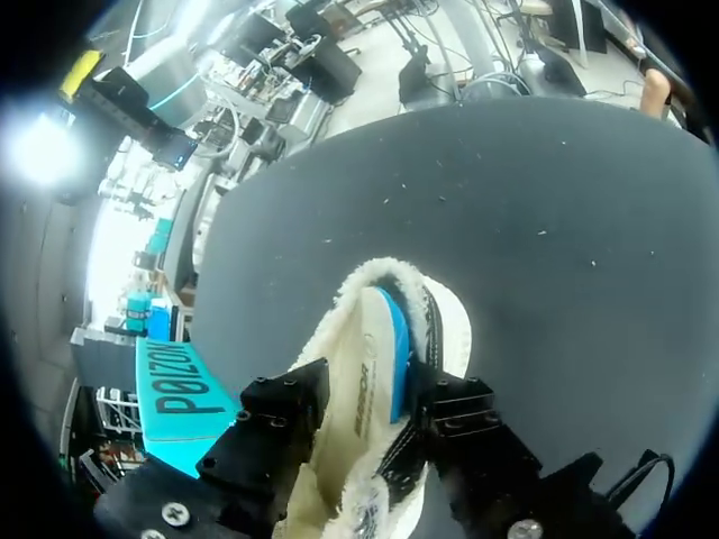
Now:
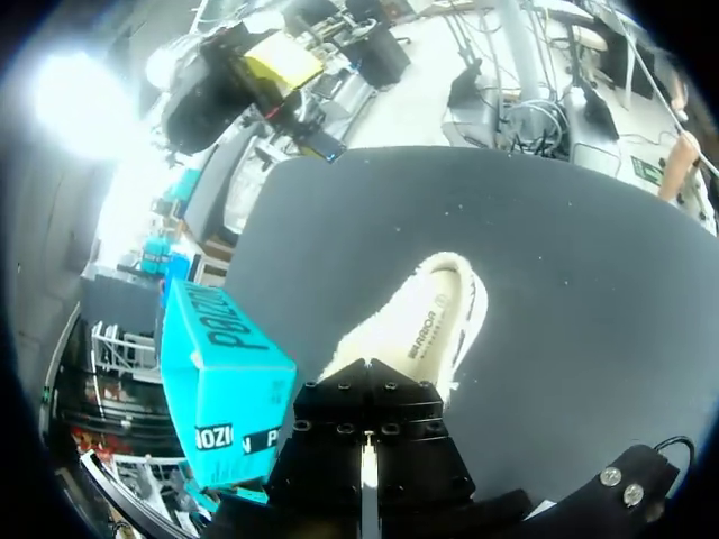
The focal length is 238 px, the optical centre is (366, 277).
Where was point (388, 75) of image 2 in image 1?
[340, 88]
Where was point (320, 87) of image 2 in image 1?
[274, 112]
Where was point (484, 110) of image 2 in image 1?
[439, 97]
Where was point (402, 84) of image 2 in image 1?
[357, 95]
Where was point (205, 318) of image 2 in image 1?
[159, 381]
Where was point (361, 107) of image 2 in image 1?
[318, 126]
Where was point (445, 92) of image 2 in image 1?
[396, 89]
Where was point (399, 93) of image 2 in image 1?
[354, 104]
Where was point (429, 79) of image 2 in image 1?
[382, 83]
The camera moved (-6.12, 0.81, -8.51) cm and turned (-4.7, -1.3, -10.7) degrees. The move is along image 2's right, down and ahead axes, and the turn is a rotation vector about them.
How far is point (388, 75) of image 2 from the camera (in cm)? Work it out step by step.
Same point in image 1: (340, 88)
Lens distortion: too large to triangulate
Depth ≈ 147.6 cm
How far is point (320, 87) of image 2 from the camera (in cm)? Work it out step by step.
Same point in image 1: (274, 112)
Lens distortion: too large to triangulate
Depth ≈ 134.9 cm
